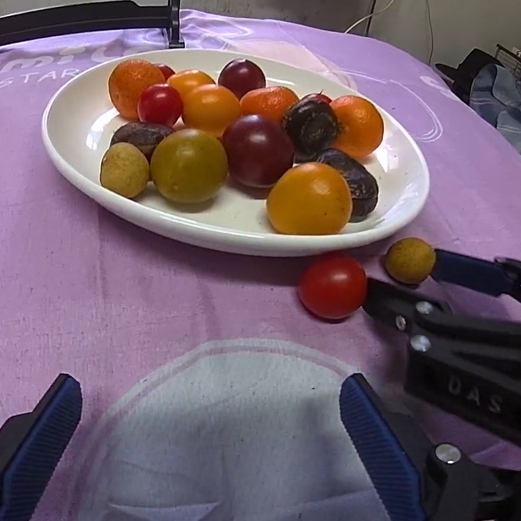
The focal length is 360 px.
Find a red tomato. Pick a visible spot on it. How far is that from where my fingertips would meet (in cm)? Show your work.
Where the fingertips would meet: at (208, 377), depth: about 13.1 cm
Red tomato: at (332, 286), depth: about 14.9 cm
Forward = object depth - fingertip depth = 14.9 - 13.1 = 1.8 cm
Right of the fingertips: about 5.3 cm
Down from the fingertips: about -3.3 cm
Total distance = sqrt(forward^2 + right^2 + down^2) = sqrt(1.8^2 + 5.3^2 + (-3.3)^2) = 6.5 cm
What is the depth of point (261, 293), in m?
0.17
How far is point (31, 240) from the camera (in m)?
0.17
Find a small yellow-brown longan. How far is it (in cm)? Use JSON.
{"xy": [410, 259], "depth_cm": 16.6}
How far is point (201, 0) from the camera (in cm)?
80.0
